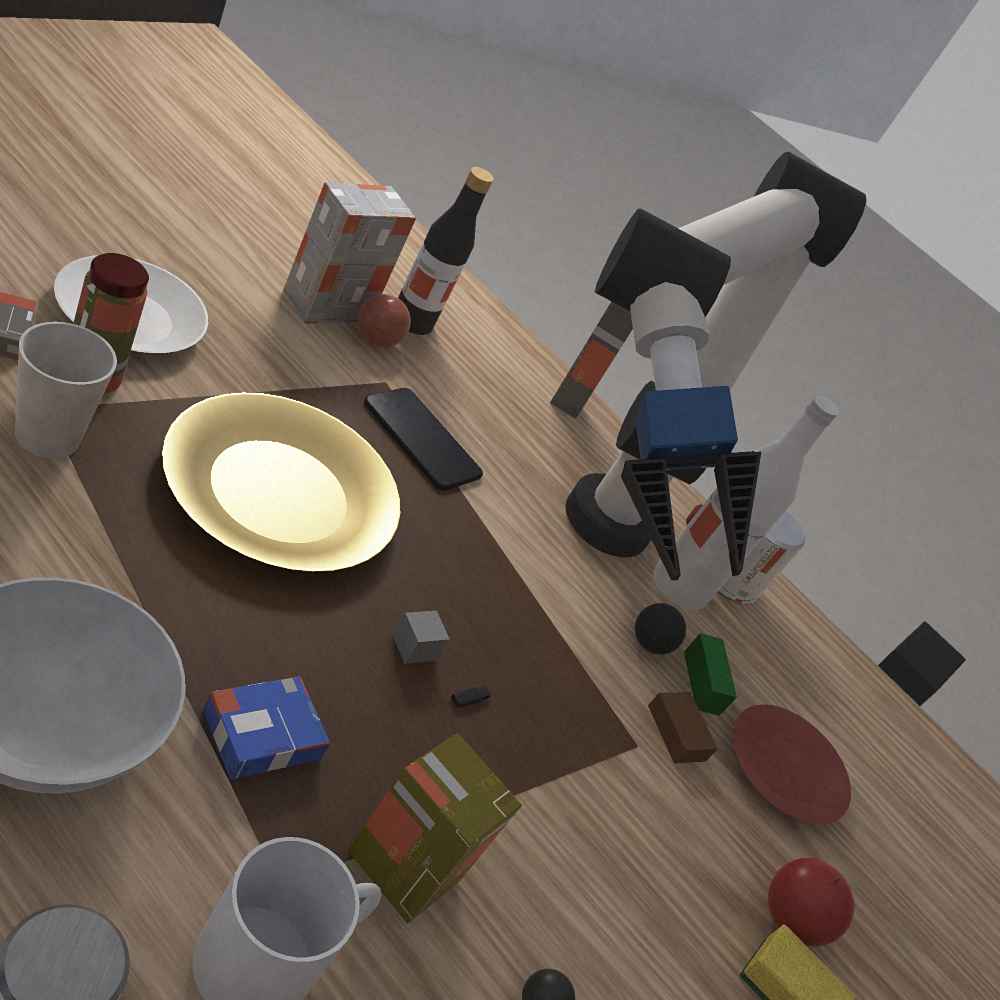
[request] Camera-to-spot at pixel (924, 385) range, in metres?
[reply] 4.18
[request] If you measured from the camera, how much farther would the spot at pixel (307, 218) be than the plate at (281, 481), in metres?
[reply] 0.39
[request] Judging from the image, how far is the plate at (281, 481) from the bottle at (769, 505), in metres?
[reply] 0.53
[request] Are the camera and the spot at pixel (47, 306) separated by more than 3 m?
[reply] no
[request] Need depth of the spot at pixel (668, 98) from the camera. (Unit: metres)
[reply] 5.15
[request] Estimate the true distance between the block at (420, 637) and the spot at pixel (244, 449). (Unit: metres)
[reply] 0.30
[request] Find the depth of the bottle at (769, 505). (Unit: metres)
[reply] 1.28
